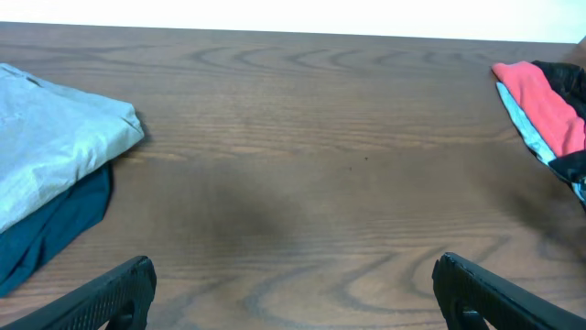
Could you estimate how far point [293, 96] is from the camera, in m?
Its depth is about 0.562 m.
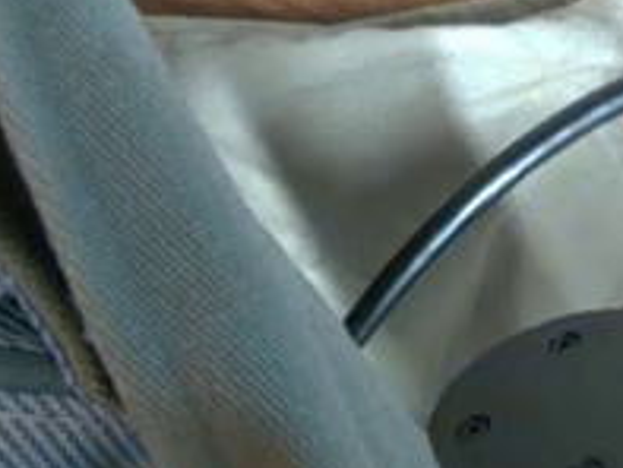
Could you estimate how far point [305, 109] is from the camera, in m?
Its depth is about 0.334 m.
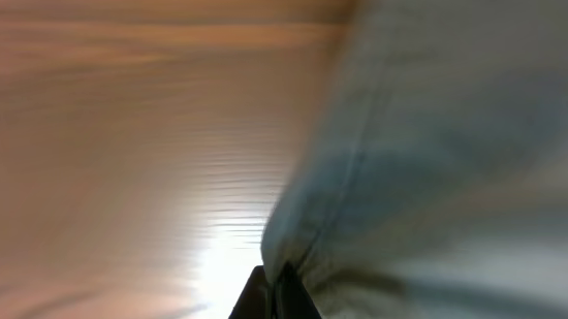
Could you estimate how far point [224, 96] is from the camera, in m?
Its depth is about 0.236 m.
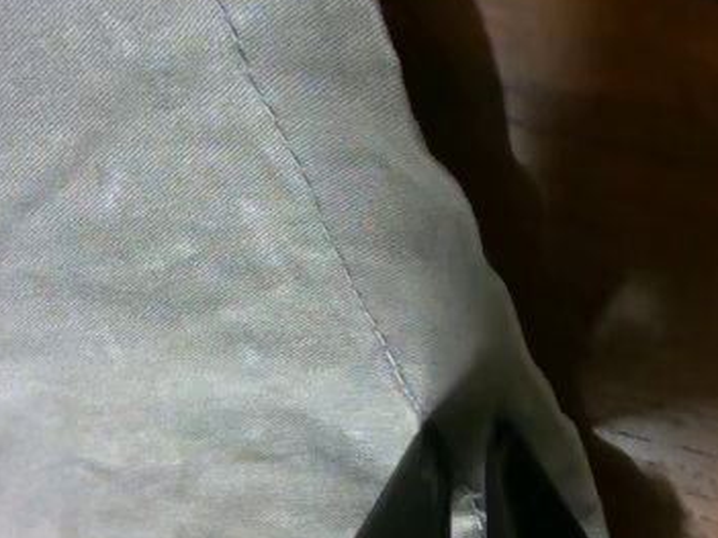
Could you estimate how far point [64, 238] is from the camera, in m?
Its depth is about 0.103 m.
